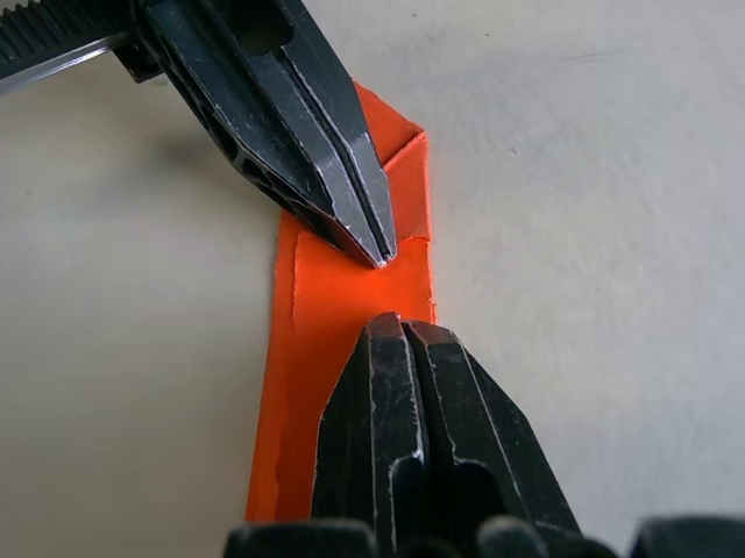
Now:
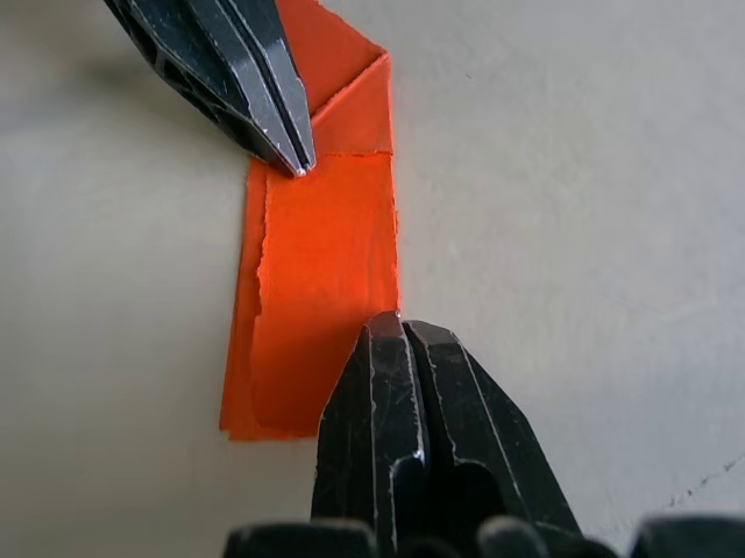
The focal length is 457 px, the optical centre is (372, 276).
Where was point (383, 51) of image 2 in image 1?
[419, 130]
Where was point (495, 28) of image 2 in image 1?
[541, 111]
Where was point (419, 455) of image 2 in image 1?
on the gripper
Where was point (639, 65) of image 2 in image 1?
[697, 154]
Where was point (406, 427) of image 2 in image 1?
on the gripper
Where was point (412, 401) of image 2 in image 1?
on the gripper
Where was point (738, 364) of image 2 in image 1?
out of view
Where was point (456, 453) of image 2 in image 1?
on the gripper
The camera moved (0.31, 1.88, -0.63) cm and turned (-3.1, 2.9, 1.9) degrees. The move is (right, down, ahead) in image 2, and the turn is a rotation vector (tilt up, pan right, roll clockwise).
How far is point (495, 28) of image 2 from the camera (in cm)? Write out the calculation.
In image 1: (541, 111)
Lens distortion: small
With the camera's turn undone = (541, 111) rotated by (3.1, -2.9, -1.9) degrees = (513, 80)
Disparity in y = 80 − 28 = 52 px
Pixels from centre = 80 − 276 = -196 px
Depth = (focal length × move down − pixels from centre × move ahead) ÷ disparity = (457 × 1.88 − (-196) × (-0.63)) ÷ 52 = (859.16 − 123.48) ÷ 52 = 735.68 ÷ 52 = 14.1 cm
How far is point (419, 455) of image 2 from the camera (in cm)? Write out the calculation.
In image 1: it moves with the camera, so can't triangulate
Estimated depth ≈ 5.8 cm
